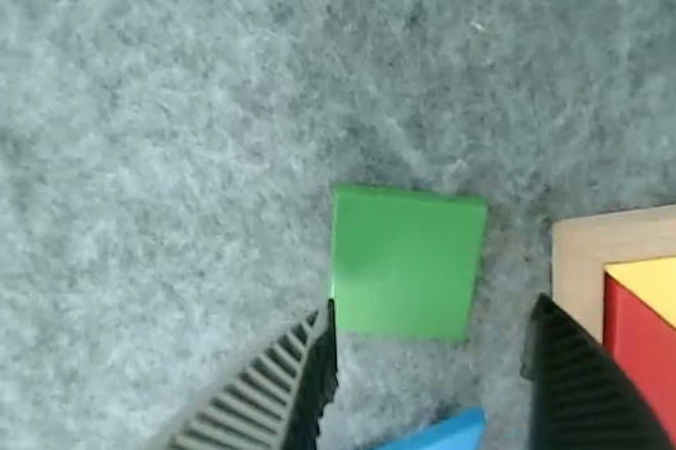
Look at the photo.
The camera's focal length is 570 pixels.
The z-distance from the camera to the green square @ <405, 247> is 14.0cm.
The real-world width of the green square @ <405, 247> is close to 3.6cm.
